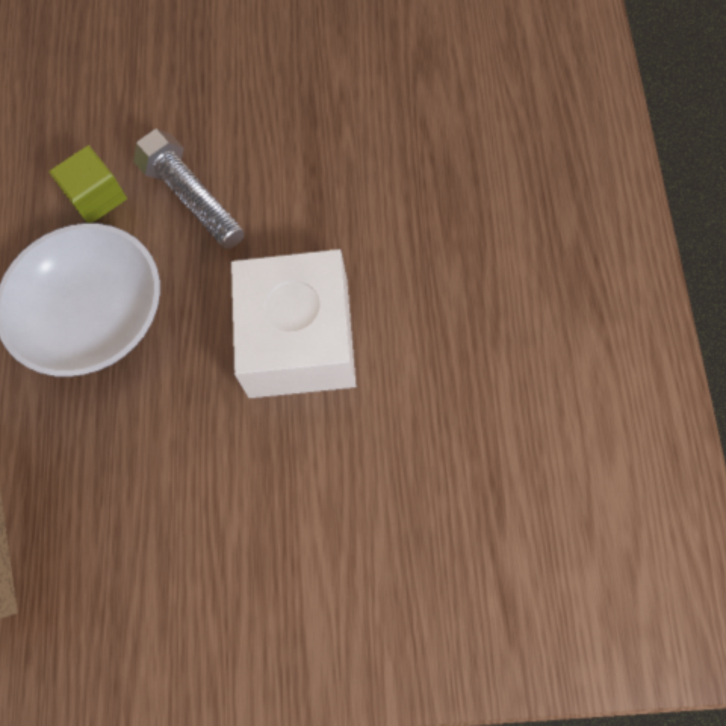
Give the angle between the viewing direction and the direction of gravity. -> 22 deg
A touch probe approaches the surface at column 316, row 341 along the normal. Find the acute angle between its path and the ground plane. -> 90 deg
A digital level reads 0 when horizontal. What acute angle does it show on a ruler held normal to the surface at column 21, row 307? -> 44 deg
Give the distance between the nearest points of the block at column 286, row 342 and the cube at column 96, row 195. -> 0.10 m
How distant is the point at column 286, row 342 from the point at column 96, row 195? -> 0.16 m
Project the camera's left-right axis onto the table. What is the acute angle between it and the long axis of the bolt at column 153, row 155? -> 51 deg
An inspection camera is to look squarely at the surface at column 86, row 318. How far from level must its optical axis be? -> 90 deg
